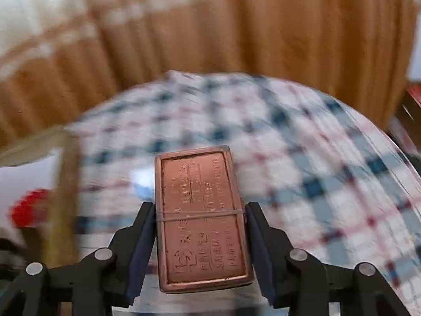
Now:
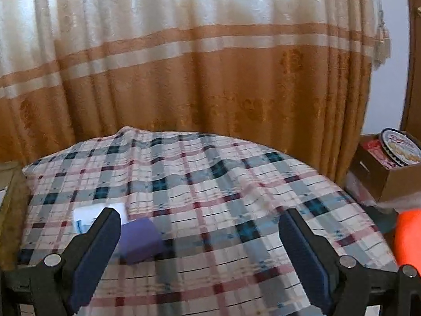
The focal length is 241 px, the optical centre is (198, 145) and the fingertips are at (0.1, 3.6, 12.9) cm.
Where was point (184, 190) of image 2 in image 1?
[244, 141]
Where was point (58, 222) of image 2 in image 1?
[114, 183]
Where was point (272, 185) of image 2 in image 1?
[334, 138]
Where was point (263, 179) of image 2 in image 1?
[325, 131]
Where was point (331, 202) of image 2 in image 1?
[390, 161]
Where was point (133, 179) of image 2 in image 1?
[188, 129]
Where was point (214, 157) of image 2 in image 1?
[273, 104]
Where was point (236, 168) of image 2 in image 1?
[297, 117]
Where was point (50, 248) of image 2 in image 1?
[108, 214]
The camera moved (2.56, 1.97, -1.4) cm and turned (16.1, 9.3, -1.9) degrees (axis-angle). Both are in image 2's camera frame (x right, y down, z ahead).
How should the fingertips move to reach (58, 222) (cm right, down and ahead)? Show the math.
Match in image 1: (114, 183)
Lens distortion: too large to triangulate
Depth ≈ 24.9 cm
Right of the camera ≈ -17.2 cm
Down from the camera ≈ 9.4 cm
From the fingertips = (right, down, depth) − fingertips = (-17.2, 9.4, 24.9) − (0.1, 3.6, 12.9) = (-17.3, 5.8, 12.0) cm
Is that point where the fingertips would close? no
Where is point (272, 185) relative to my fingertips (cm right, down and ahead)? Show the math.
Match in image 1: (334, 138)
Lens distortion: too large to triangulate
Depth ≈ 26.5 cm
Right of the camera ≈ 8.5 cm
Down from the camera ≈ 4.6 cm
From the fingertips = (right, down, depth) − fingertips = (8.5, 4.6, 26.5) − (0.1, 3.6, 12.9) = (8.4, 1.0, 13.6) cm
Is that point where the fingertips would close? no
